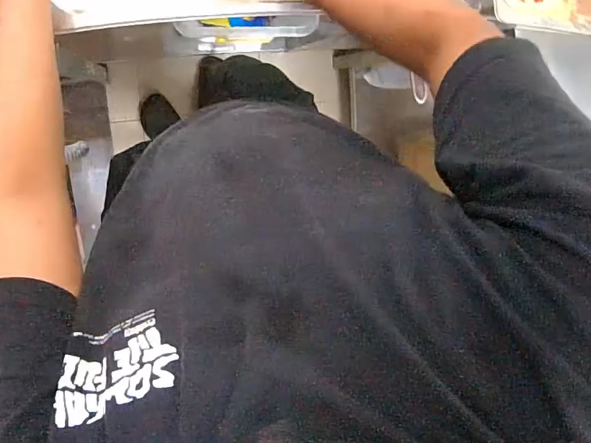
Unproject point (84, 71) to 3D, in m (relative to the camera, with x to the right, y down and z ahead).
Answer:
(-0.647, -0.462, 1.199)

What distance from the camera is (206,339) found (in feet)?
0.71

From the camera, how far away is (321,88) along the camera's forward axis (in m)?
1.52

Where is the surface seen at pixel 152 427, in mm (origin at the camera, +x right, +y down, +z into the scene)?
(-62, 101, 187)

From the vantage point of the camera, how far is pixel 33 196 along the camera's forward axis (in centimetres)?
25.2

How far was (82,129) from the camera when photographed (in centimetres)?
117.2

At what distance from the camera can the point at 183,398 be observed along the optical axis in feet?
0.64

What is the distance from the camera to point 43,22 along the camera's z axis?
0.28 m

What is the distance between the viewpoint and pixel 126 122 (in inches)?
48.67

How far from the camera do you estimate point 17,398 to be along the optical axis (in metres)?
0.18

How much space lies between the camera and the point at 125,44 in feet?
4.20
